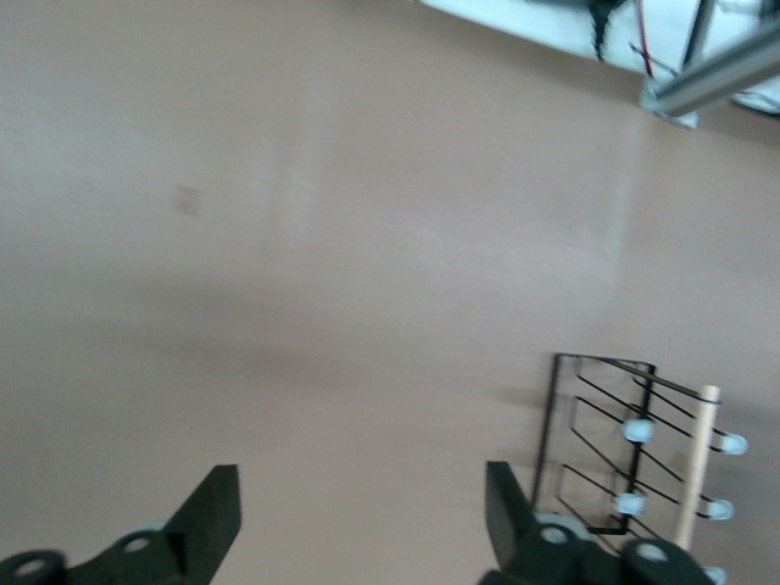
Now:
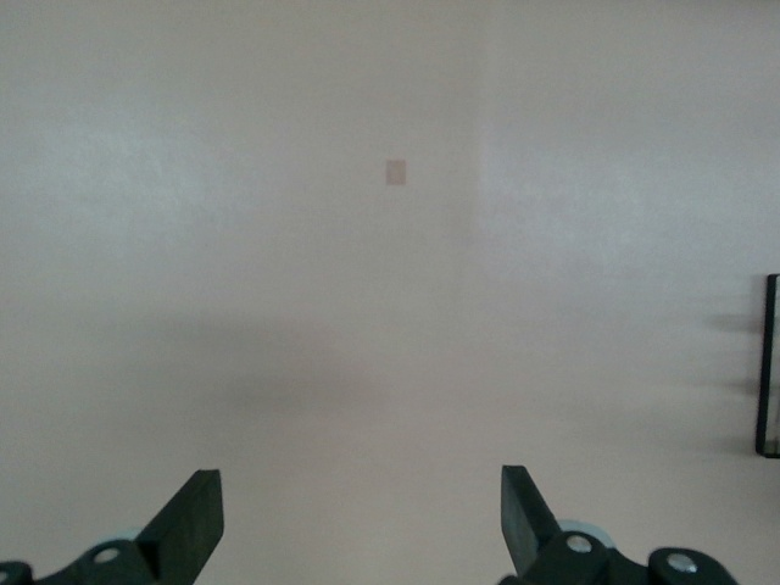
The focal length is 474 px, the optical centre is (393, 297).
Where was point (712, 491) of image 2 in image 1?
[482, 558]
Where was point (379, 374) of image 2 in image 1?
[148, 415]
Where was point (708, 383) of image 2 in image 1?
[489, 452]
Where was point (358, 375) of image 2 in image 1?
[124, 415]
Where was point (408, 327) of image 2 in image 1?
[186, 367]
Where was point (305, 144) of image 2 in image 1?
[86, 153]
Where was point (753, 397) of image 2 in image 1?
[530, 470]
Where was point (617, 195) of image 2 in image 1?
[419, 256]
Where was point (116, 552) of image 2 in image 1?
on the gripper
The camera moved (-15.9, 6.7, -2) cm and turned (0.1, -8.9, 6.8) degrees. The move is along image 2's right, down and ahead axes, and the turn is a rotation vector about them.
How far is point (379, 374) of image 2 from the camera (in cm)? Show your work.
Same point in image 1: (148, 415)
Lens distortion: small
Without the rotation = (148, 415) rotated by (-0.1, 8.9, -6.8) degrees = (249, 431)
Disparity in x = 249 − 379 = -130 px
Pixels from centre = 249 − 393 = -144 px
Depth = (focal length × move right − pixels from centre × move ahead) / disparity = (474 × (-15.9) − (-144) × (-2)) / (-130) = (-7536.6 − 288) / (-130) = -7824.6 / (-130) = 60.2 cm
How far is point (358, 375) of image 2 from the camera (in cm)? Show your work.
Same point in image 1: (124, 415)
Lens distortion: small
Without the rotation = (124, 415) rotated by (-0.1, 8.9, -6.8) degrees = (228, 433)
Disparity in x = 228 − 358 = -130 px
Pixels from centre = 228 − 393 = -165 px
Depth = (focal length × move right − pixels from centre × move ahead) / disparity = (474 × (-15.9) − (-165) × (-2)) / (-130) = (-7536.6 − 330) / (-130) = -7866.6 / (-130) = 60.5 cm
